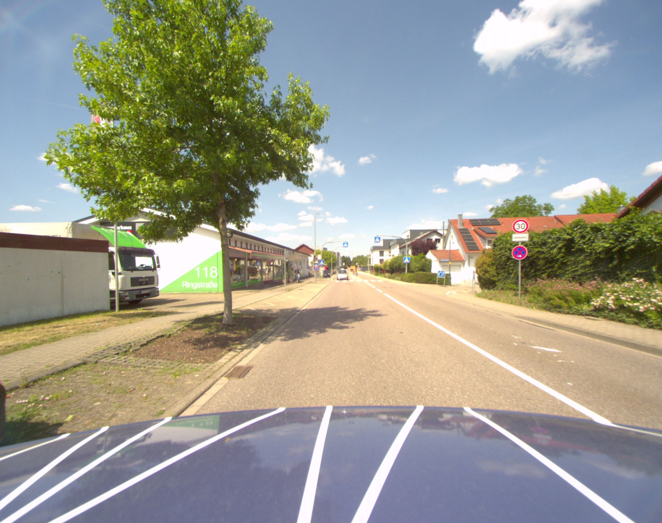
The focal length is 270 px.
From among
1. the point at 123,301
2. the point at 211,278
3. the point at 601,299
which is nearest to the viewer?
the point at 601,299

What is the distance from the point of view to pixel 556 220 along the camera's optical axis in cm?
3365

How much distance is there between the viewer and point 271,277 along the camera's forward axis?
31.5m

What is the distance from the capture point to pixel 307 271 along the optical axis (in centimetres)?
6002

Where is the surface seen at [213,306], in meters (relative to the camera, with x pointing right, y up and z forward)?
(-5.15, -1.96, 11.66)

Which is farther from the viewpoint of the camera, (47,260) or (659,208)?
(659,208)

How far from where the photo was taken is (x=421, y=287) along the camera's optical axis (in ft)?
83.3

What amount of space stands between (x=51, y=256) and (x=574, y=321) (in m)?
15.7

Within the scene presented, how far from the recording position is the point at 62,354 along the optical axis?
16.1 feet

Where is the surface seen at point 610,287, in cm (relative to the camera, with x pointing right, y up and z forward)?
(909, -84, 874)

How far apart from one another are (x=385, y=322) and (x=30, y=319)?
9.82 metres

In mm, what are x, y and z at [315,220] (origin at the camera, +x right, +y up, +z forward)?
(-1833, 4729, 31843)

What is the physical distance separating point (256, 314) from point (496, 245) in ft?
44.0

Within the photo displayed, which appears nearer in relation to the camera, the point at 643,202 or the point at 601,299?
the point at 601,299

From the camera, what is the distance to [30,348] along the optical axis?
523cm

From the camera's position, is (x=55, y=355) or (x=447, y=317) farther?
(x=447, y=317)

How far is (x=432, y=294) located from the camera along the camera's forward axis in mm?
18023

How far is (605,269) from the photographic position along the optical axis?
29.8 feet

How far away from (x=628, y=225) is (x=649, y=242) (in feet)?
3.31

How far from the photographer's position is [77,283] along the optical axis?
8.32 metres

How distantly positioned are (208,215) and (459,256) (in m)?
32.1

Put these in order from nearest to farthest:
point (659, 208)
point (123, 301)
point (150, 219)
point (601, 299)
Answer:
point (150, 219), point (601, 299), point (123, 301), point (659, 208)

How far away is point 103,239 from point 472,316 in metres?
15.4
